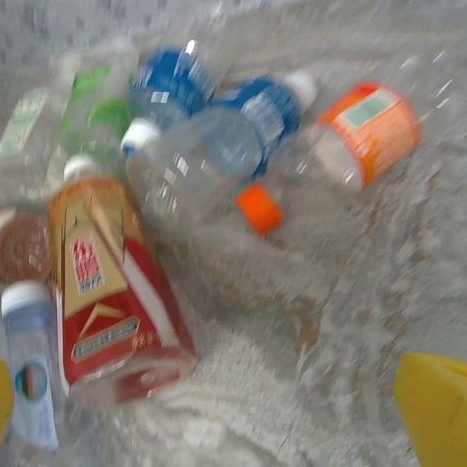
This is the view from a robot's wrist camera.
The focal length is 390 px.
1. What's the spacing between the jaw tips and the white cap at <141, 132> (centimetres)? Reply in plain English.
The white cap at <141, 132> lies roughly 24.1 centimetres from the fingertips.
